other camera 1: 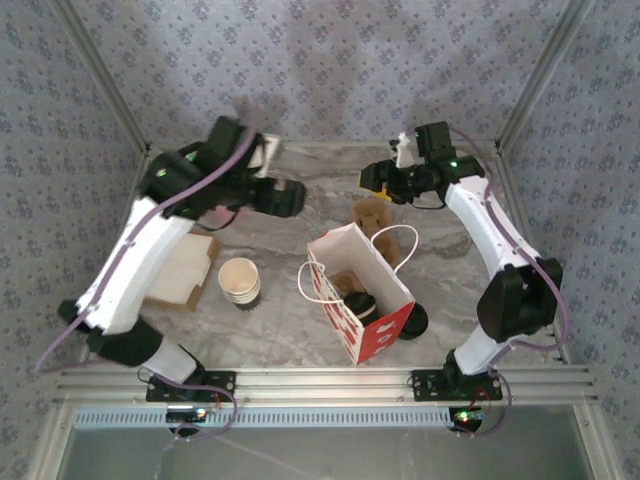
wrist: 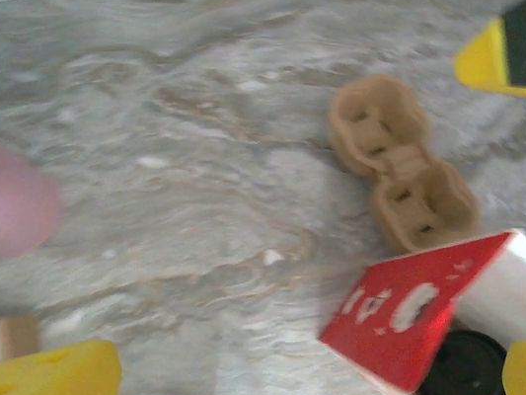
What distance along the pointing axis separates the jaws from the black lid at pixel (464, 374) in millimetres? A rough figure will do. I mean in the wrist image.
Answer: Approximately 183 millimetres.
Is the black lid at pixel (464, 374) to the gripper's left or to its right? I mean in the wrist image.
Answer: Right.
